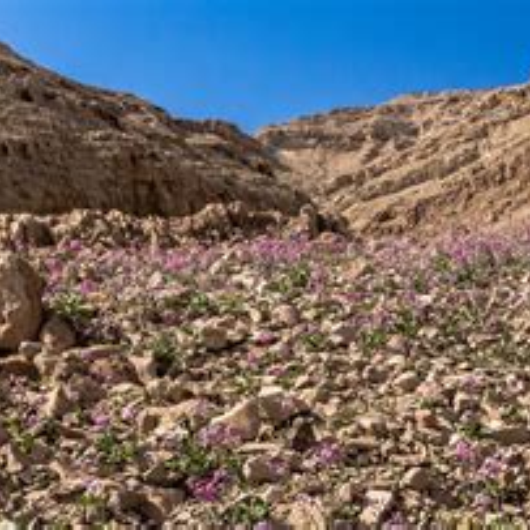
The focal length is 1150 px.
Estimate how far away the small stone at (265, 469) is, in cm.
655.1
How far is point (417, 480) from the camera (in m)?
6.609
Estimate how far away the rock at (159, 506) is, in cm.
625.6
